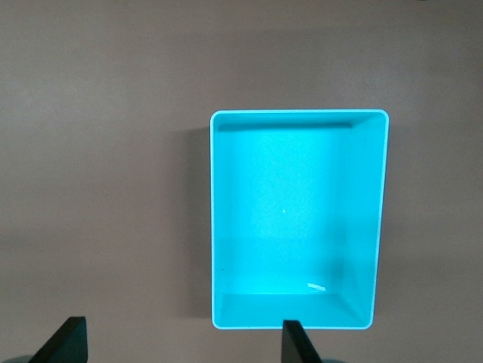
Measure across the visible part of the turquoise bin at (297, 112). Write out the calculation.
Actual size ≈ 25.7 cm
Edge pixels: (211, 219), (380, 219)
Size in the image = 380 - 211 = 169 px
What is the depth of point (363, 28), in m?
0.515
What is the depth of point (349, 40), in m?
0.518
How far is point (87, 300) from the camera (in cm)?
60.1
